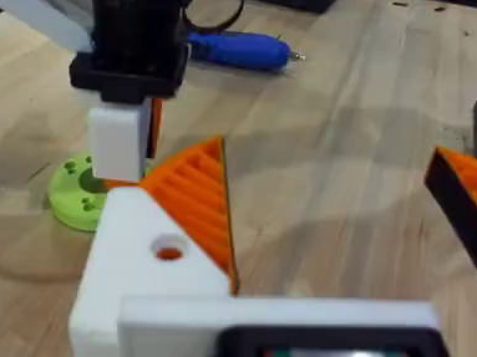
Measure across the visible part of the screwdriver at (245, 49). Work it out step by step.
True size ≈ 4.5 cm
Edge pixels: (244, 67), (248, 32)
Apparent size = sqrt((248 - 244)^2 + (67 - 32)^2) = 35 px
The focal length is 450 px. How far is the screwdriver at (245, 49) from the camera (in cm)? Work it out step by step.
Distance = focal length * true size / apparent size = 450 * 4.5 / 35 = 57.9 cm
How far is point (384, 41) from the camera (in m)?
0.712
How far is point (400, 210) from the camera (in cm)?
40.8
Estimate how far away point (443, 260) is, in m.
0.364
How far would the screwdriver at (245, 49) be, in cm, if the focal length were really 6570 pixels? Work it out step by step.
Distance = focal length * true size / apparent size = 6570 * 4.5 / 35 = 844.7 cm
